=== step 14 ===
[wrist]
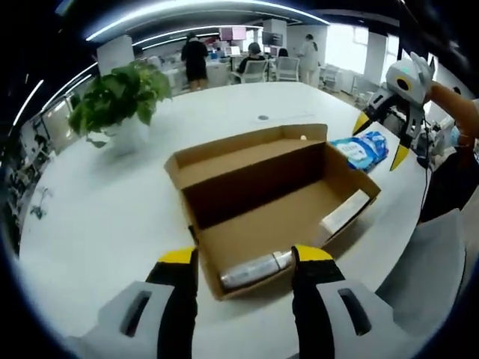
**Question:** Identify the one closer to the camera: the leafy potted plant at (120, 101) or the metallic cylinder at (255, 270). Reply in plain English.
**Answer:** It's the metallic cylinder.

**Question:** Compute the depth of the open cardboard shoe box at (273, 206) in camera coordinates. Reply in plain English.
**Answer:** 289 millimetres or so.

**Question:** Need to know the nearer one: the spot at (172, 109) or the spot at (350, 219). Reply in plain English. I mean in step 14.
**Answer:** The spot at (350, 219) is closer.

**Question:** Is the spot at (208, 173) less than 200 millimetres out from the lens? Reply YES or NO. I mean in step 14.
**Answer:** NO

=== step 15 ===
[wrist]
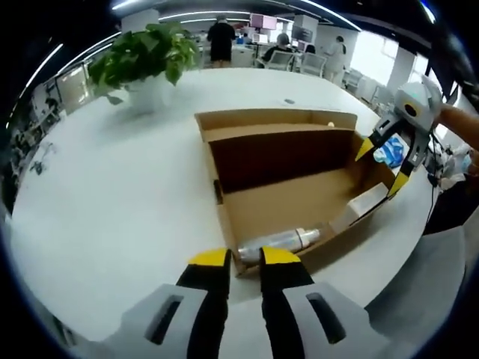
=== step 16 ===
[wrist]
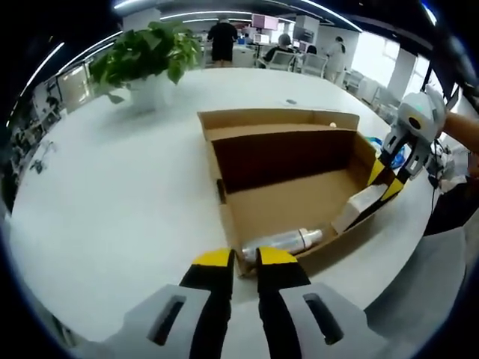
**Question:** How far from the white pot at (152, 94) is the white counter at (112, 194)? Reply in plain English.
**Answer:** Just about 320 millimetres.

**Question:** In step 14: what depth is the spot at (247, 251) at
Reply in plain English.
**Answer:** It's 230 millimetres away.

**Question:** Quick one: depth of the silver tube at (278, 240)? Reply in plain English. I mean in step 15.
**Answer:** The camera is 175 millimetres from the silver tube at (278, 240).

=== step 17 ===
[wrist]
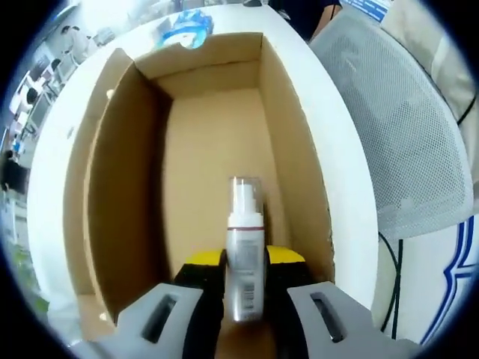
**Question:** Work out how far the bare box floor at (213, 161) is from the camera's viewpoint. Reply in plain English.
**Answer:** The depth is 169 millimetres.

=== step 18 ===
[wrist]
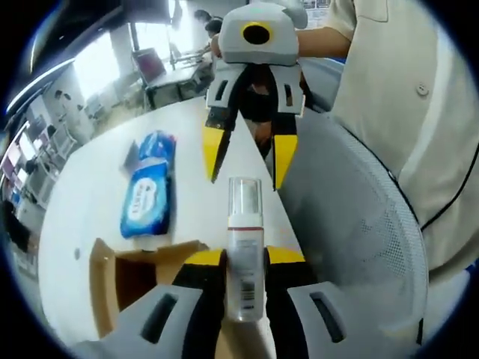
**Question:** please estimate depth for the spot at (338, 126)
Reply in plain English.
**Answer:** The spot at (338, 126) sits about 227 millimetres away.

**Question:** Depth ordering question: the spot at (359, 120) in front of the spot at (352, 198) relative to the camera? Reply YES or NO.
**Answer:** YES

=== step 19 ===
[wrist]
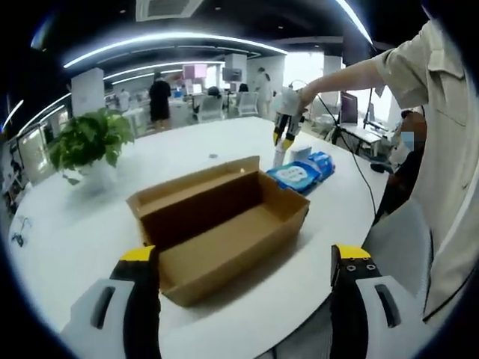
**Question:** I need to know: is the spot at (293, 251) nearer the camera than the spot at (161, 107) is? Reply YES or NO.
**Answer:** YES

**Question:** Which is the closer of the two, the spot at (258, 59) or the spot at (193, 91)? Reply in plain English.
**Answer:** The spot at (193, 91) is nearer the lens.

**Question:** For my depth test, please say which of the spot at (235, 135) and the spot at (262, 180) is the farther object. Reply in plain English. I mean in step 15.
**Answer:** Looks like the spot at (262, 180).

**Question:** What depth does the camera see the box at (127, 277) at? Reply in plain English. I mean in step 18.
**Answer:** 161 millimetres, roughly.

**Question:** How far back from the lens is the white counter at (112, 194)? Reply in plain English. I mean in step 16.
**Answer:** I'd estimate 220 millimetres.

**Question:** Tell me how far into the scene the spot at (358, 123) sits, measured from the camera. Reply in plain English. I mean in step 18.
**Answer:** 191 millimetres from the camera.

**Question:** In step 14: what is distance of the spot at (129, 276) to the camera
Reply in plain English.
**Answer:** The camera is 181 millimetres from the spot at (129, 276).

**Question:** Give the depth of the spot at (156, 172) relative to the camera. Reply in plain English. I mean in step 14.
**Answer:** Estimated at 359 millimetres.

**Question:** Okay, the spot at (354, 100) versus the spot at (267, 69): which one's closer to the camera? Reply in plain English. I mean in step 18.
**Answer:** I'd say the spot at (267, 69).

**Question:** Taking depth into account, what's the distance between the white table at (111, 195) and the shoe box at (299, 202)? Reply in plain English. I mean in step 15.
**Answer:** I get 342 millimetres.

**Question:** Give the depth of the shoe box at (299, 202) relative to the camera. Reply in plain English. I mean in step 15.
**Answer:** Looks like 245 millimetres.

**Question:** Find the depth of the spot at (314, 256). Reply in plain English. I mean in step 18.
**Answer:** It's about 258 millimetres away.

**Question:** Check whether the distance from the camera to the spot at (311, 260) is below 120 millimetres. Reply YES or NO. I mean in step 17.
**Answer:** YES

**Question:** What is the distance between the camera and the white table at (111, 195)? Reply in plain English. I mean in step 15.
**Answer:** I'd say 220 millimetres.

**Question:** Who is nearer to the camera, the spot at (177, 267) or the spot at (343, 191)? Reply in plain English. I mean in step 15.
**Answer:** The spot at (177, 267) sits closer.

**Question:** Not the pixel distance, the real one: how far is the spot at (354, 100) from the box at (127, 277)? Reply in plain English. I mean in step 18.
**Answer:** That's roughly 464 millimetres.

